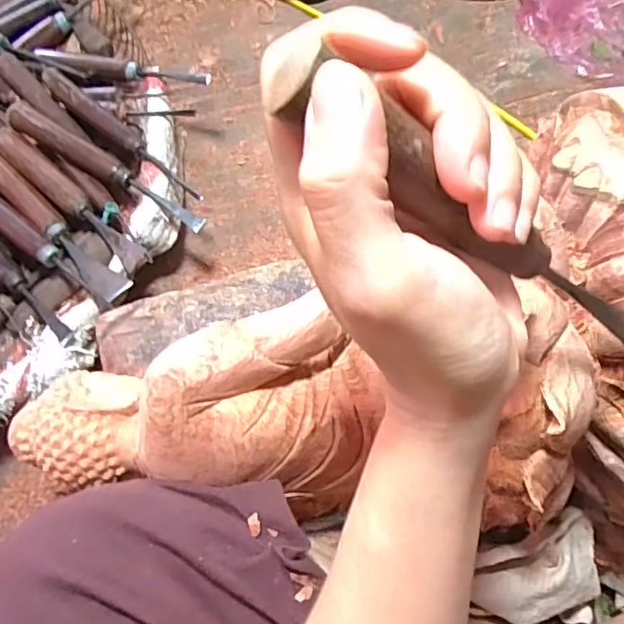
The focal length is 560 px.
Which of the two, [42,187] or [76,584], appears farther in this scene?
[42,187]

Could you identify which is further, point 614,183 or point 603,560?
point 603,560

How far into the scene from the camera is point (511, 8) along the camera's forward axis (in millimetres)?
607

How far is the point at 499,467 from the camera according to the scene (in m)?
0.27

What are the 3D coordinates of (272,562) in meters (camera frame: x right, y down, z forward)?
(-0.019, 0.121, 0.272)

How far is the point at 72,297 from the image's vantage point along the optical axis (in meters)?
0.47

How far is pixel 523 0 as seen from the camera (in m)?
0.59

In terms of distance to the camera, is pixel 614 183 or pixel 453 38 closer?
pixel 614 183

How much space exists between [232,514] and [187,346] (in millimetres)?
91

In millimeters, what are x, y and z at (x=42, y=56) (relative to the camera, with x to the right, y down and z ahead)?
(-252, -239, 528)

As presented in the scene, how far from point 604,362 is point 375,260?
199 mm

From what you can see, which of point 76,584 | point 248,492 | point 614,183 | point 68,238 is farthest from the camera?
point 68,238

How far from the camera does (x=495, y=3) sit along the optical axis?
610mm

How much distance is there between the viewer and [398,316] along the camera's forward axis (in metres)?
0.13

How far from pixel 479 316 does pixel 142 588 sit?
194 millimetres

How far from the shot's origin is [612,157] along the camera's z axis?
0.27 metres

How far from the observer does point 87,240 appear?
0.47 m

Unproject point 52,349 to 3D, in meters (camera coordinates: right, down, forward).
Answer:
(-0.199, 0.029, 0.433)

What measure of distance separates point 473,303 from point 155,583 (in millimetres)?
194

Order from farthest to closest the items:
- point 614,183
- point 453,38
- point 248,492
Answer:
point 453,38
point 248,492
point 614,183

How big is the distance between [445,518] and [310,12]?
564 millimetres

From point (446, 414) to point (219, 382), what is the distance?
0.475 feet

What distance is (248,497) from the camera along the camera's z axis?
0.29 m
